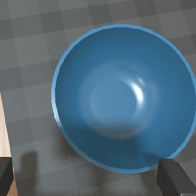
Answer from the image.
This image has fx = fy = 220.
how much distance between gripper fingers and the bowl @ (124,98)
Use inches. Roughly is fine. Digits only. 4
